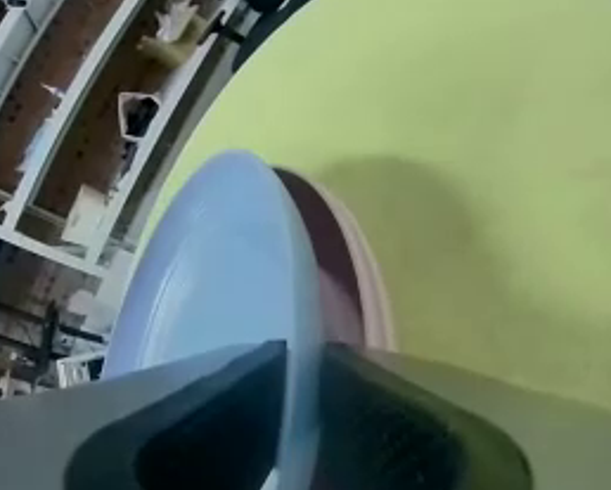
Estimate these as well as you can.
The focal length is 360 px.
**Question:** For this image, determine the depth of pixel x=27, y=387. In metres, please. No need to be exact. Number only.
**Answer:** 2.06

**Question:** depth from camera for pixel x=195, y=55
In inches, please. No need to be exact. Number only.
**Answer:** 61

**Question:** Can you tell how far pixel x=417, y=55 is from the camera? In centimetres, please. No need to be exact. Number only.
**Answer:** 21

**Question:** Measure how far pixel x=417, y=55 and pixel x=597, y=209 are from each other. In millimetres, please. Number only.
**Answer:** 156

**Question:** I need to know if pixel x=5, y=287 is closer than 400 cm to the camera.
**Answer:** Yep.

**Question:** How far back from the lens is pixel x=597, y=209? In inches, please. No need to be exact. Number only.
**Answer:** 4

